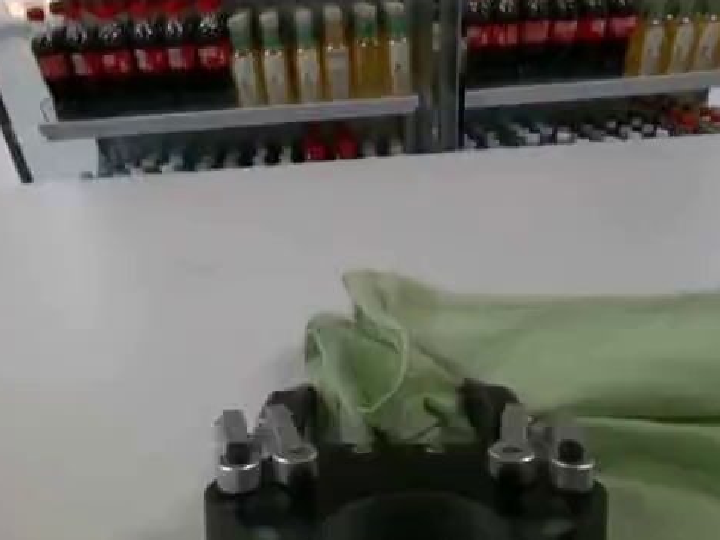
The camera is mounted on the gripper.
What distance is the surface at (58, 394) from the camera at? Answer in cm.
In this image, the depth of the surface at (58, 394) is roughly 24.9 cm.
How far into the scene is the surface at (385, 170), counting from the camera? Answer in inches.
From the viewpoint of this photo, the surface at (385, 170) is 20.4 in away.
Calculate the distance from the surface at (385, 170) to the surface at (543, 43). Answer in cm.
The distance of the surface at (385, 170) from the surface at (543, 43) is about 91.3 cm.
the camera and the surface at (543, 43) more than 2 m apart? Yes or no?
No.
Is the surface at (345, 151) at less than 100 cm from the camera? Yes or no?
No.
